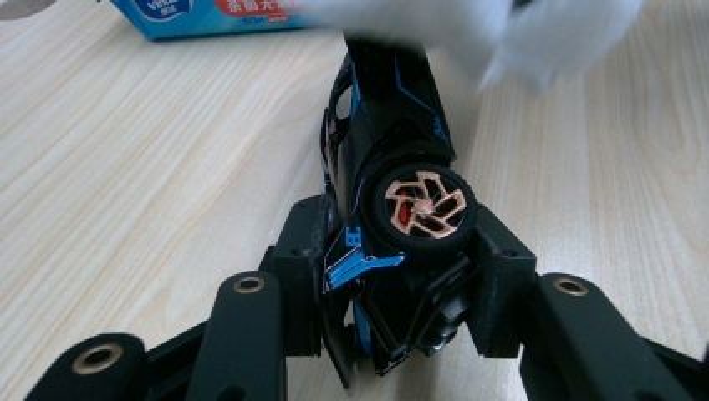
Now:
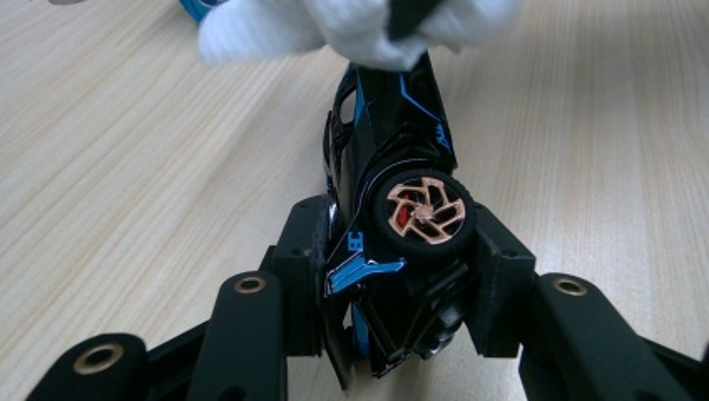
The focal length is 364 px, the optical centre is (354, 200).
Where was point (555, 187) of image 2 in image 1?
[502, 201]
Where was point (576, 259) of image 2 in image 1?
hidden
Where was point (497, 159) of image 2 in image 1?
hidden
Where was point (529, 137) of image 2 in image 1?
[477, 148]
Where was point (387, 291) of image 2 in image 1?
moved
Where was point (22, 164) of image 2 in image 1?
out of view
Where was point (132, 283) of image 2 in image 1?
[60, 320]
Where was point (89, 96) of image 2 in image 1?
[28, 117]
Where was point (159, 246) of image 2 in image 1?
[91, 278]
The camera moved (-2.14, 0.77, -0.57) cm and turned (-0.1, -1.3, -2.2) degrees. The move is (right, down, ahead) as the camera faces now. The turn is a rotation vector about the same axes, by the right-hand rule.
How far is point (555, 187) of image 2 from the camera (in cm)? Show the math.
Same point in image 1: (502, 201)
Lens distortion: small
Without the rotation = (502, 201) rotated by (0.1, 1.3, 2.2) degrees = (512, 206)
Shift in x = 512 - 555 = -43 px
Pixels from centre = 512 - 354 = 158 px
Depth = (focal length * move right - pixels from centre * move ahead) / shift = (364 * (-2.14) - 158 * (-0.57)) / (-43) = (-778.96 - (-90.06)) / (-43) = -688.9 / (-43) = 16.0 cm
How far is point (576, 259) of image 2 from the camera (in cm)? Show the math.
Same point in image 1: hidden, so can't triangulate
Depth by eye ~ 13.6 cm
